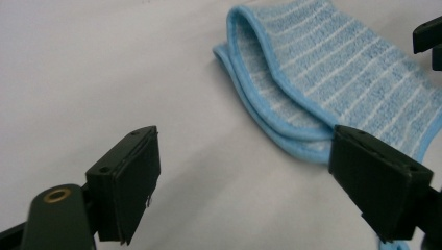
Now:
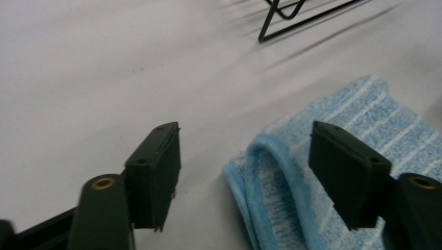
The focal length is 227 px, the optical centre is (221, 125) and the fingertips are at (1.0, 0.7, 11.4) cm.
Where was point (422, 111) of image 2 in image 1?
[373, 25]
